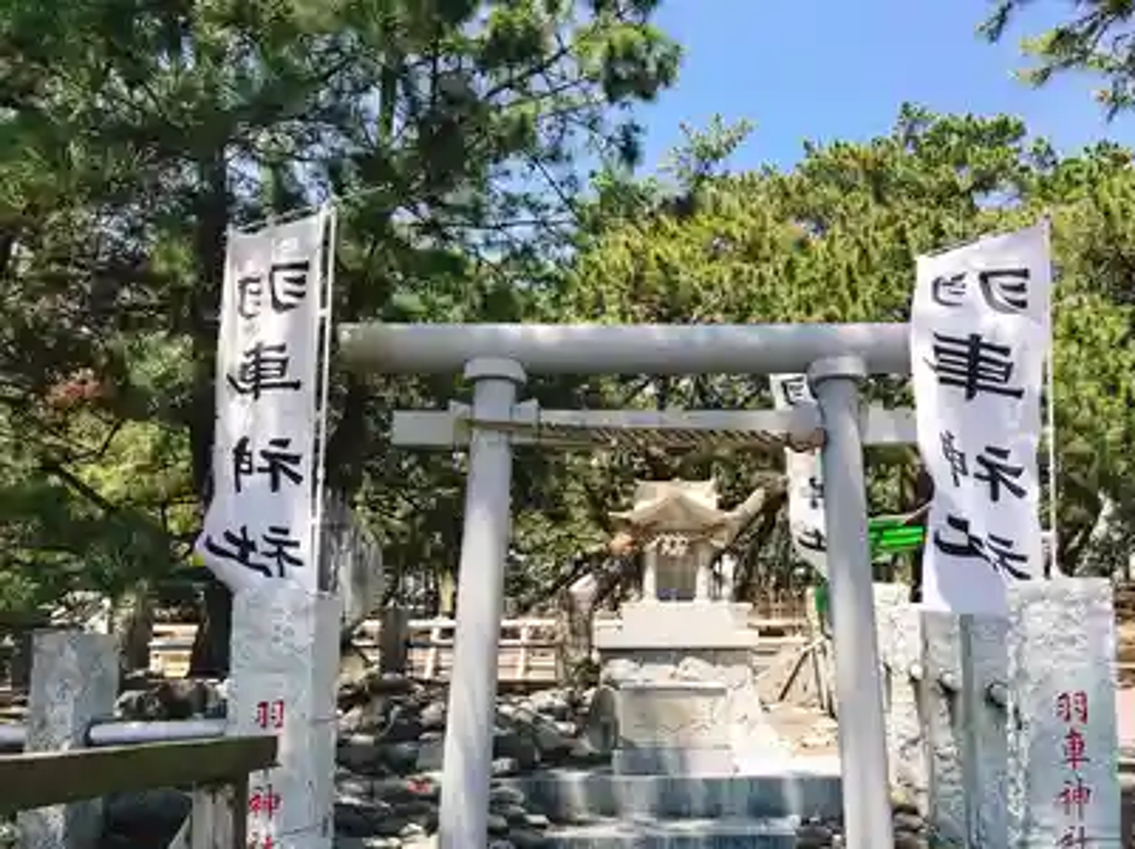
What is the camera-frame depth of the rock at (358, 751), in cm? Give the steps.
Edge pixels: (336, 752), (380, 752)
Real size parallel to the image plane ≈ 28.8 cm
Size in the image = 380 - 336 = 44 px
Focal length ≈ 1150 px
Distance from the camera = focal length * real size / size in the image = 1150 * 28.8 / 44 = 752.7 cm
